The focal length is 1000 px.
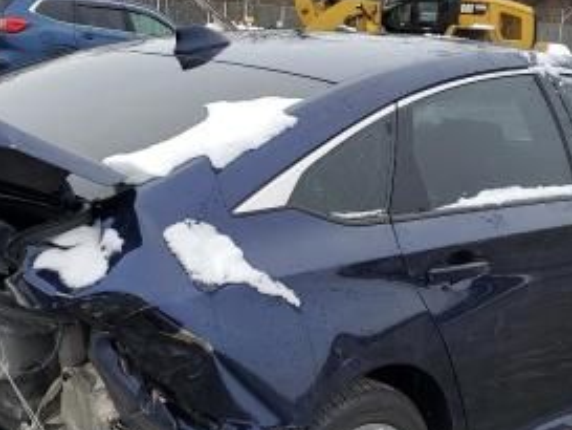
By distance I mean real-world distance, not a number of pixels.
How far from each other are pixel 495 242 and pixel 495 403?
494 millimetres

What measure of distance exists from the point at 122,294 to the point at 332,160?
2.49ft

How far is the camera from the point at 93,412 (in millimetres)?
2289

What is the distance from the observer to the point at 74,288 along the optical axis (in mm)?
2146

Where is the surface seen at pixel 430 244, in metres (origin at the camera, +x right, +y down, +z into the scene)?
(0.40, 0.08, 2.75)

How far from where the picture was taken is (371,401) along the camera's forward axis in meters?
2.55

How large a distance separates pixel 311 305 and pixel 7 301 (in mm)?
716

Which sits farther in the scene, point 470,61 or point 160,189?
point 470,61

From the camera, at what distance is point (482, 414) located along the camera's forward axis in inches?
117

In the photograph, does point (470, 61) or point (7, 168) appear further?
point (470, 61)

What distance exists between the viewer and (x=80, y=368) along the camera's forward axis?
2.29 meters

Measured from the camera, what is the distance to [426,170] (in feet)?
9.51

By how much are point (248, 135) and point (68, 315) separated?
2.21 ft

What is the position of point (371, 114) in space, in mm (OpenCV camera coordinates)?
(238, -276, 2797)

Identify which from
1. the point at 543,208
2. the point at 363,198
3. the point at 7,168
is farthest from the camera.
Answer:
the point at 543,208

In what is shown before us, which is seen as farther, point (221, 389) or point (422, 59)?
point (422, 59)

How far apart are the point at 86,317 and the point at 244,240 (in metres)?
0.41

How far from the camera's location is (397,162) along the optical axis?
283cm

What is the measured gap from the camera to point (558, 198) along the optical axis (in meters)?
3.30

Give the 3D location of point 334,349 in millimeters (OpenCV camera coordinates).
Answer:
(117, 326, 2403)

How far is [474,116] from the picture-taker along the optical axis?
125 inches

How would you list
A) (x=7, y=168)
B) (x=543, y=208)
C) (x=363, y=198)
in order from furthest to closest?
(x=543, y=208) > (x=363, y=198) > (x=7, y=168)

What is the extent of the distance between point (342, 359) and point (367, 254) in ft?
1.00
